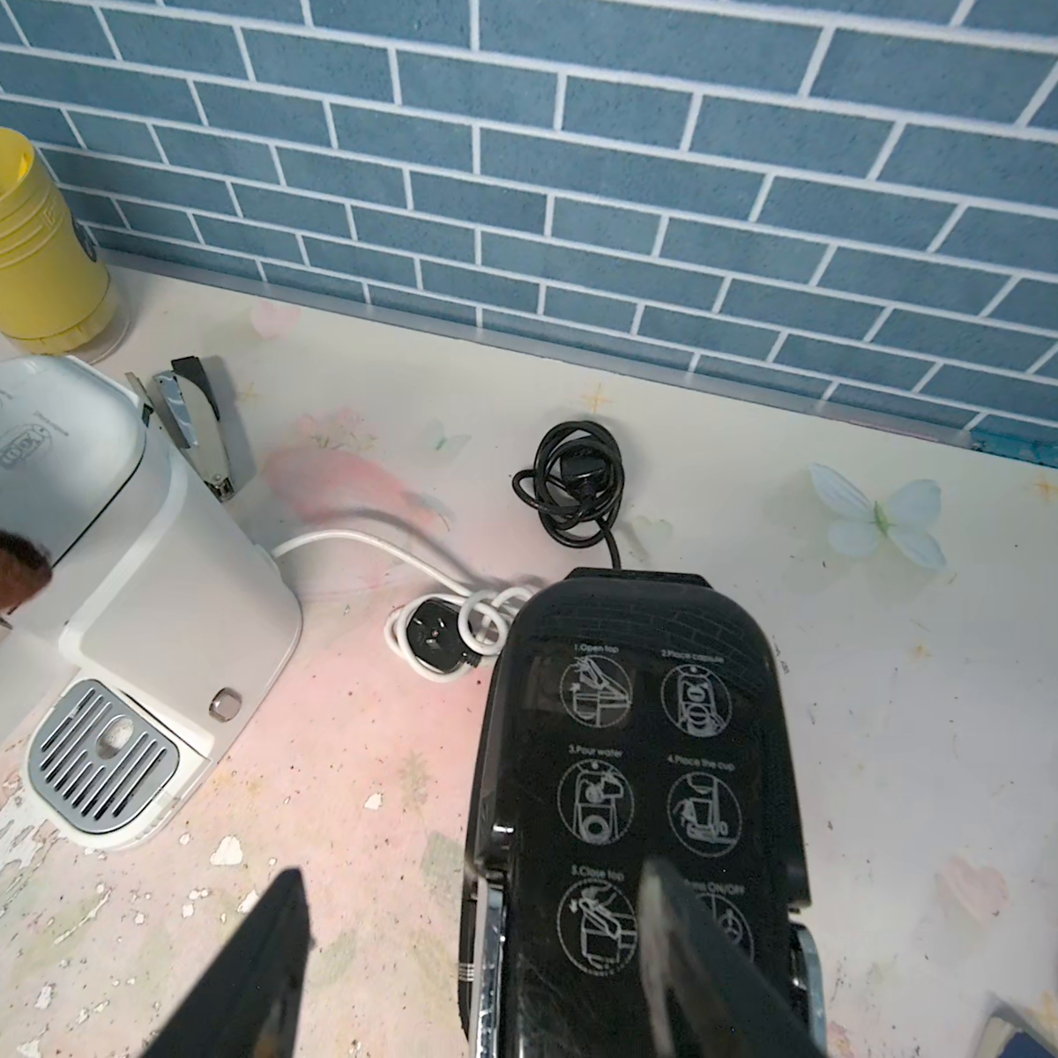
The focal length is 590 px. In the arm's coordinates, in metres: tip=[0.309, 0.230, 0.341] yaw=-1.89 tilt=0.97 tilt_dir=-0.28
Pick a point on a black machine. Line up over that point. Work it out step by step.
Black machine: at (639, 732)
Spot straight below the gripper: (475, 897)
Error right in the picture ≈ 0.053 m
Error up in the picture ≈ 0.044 m
Picture right, in the arm's axes = (cos(yaw), sin(yaw)) = (cos(-1.89), sin(-1.89)) = (-0.314, -0.949)
Picture up, in the arm's axes = (-sin(yaw), cos(yaw)) = (0.949, -0.314)
Move = error right × picture right + error up × picture up = 0.053 × (-0.314, -0.949) + 0.044 × (0.949, -0.314) = (0.025, -0.064) m
Target = tip + move = (0.309, 0.230) + (0.025, -0.064) = (0.334, 0.166) m
Length of the move = √(0.025² + (-0.064)²) = 0.069 m
Lined up to begin with (within 0.02 m)? 0.069 ≥ 0.02, so no
